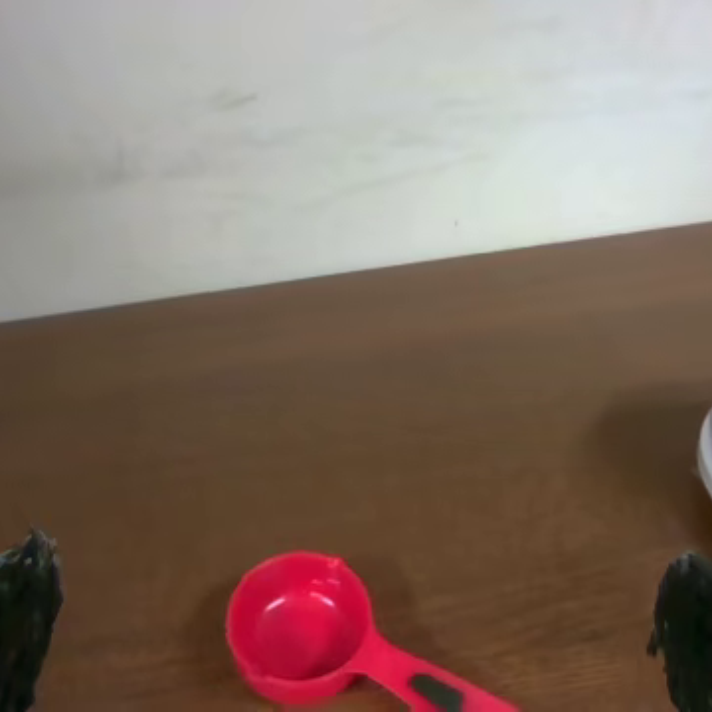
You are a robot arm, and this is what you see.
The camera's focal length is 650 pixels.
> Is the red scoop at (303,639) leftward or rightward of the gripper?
The red scoop at (303,639)? left.
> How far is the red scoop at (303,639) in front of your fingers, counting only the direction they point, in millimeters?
121 millimeters from the fingertips.
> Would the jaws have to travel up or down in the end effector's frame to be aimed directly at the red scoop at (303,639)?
Move the gripper down.
